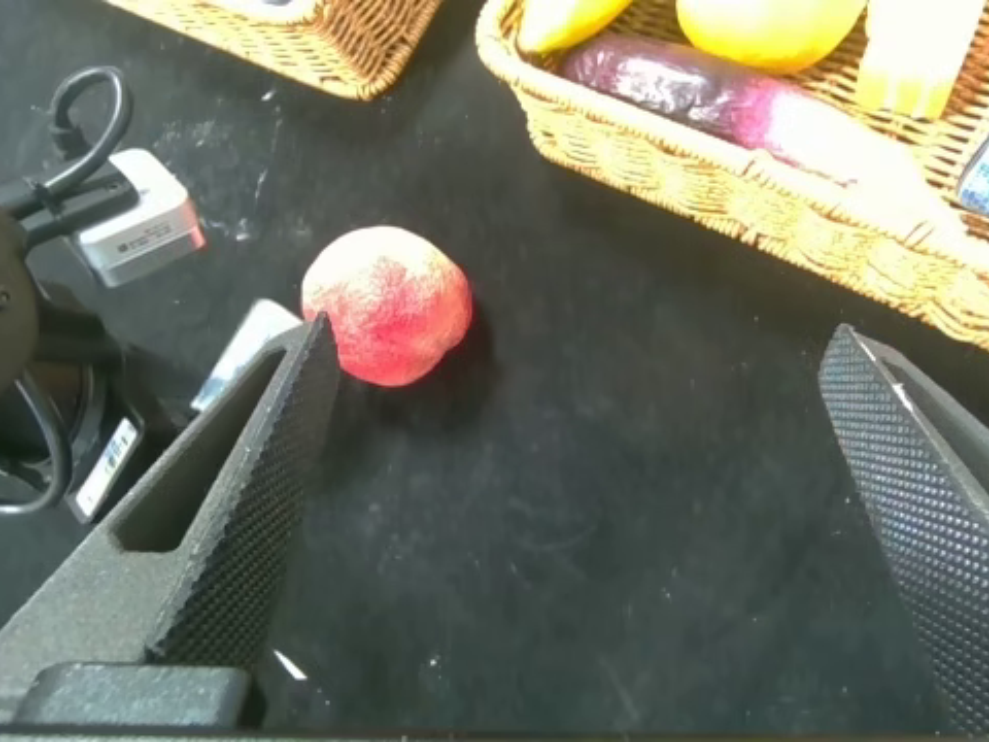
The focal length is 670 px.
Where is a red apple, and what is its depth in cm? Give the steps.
Position in the image: (390, 287)
Edges: (331, 243), (439, 359)
Apparent size = sqrt((439 - 331)**2 + (359 - 243)**2) = 158 px
Real size ~ 6.7 cm
Distance from the camera = focal length * real size / apparent size = 670 * 6.7 / 158 = 28.4 cm
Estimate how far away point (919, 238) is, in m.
0.200
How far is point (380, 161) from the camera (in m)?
0.364
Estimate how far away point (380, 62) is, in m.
0.363
